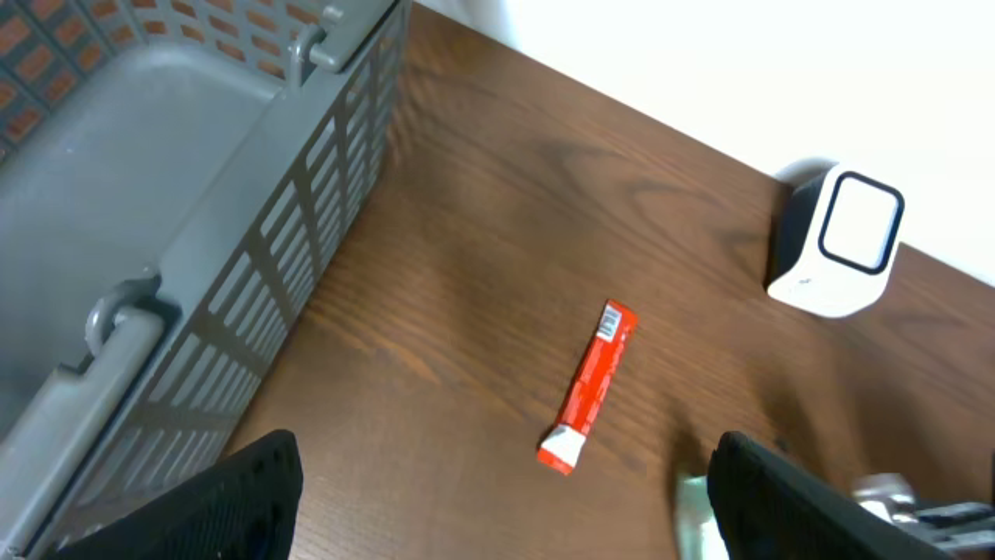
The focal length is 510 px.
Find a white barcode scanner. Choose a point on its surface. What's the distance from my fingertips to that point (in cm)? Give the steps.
Where the fingertips would meet: pixel (495, 459), depth: about 9.5 cm
White barcode scanner: pixel (841, 220), depth: about 45.5 cm
Ahead = object depth - fingertip depth = 45.5 - 9.5 = 36.0 cm
Right of the fingertips: about 31.1 cm
Down from the fingertips: about -8.9 cm
Distance = sqrt(ahead^2 + right^2 + down^2) = sqrt(36.0^2 + 31.1^2 + (-8.9)^2) = 48.4 cm
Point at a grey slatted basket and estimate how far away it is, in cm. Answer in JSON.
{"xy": [195, 109], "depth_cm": 42.2}
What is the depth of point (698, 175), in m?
0.535
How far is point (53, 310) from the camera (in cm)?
35.3
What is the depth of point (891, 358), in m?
0.508
